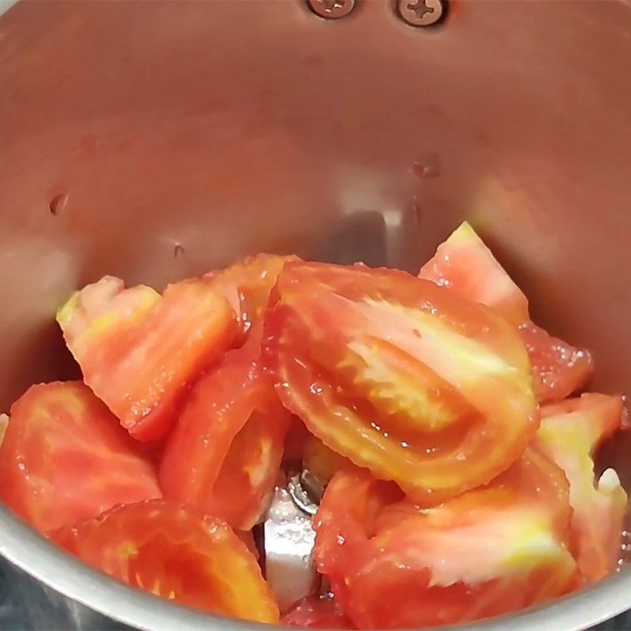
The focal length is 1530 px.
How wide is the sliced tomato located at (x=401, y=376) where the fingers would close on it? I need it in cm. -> Around 3.6 cm, I'd say.
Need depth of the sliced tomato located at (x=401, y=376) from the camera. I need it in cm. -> I'd estimate 27.8 cm.
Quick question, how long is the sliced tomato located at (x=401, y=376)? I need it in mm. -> Around 53 mm, longest side.
